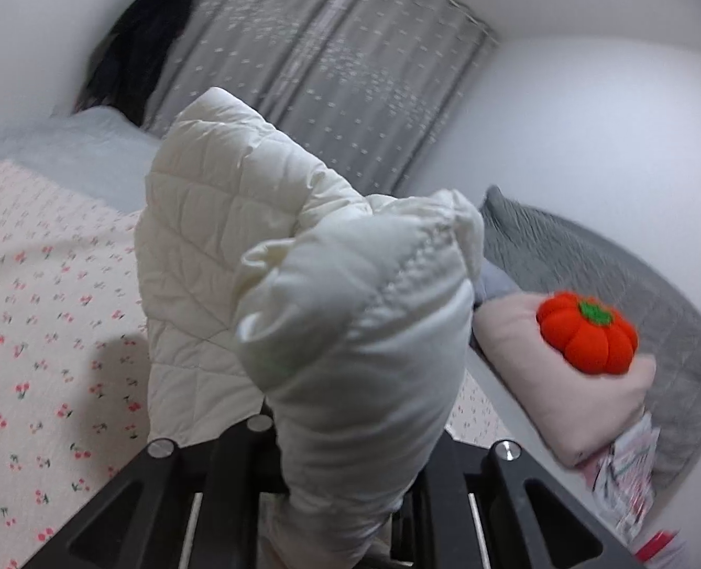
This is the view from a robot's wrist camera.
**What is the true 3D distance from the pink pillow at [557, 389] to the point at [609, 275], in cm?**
71.1

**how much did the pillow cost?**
can't tell from a photo

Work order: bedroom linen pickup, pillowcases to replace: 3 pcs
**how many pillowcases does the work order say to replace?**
3 pcs

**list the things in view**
white quilted fabric, gripper, bed, patterned bedding, pillow, pumpkin-shaped plush, curtains, black cloth, plastic packaging

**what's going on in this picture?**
A black gripper is holding up a bunched piece of white quilted fabric over a bed with floral bedding, with grey curtains and a pillow behind it.

